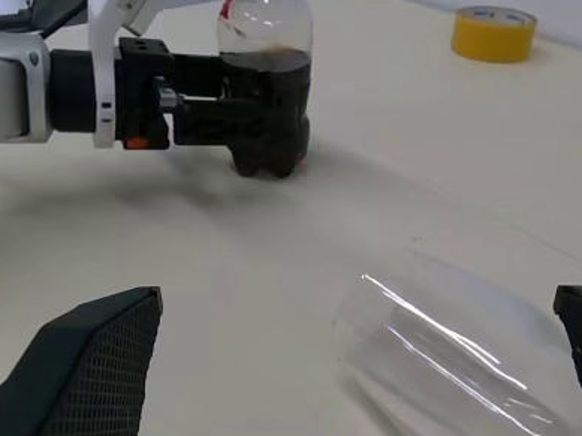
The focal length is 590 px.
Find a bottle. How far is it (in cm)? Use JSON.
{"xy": [265, 24], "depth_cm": 35.3}
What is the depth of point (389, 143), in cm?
45.8
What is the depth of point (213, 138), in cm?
36.8
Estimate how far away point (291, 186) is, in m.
0.401
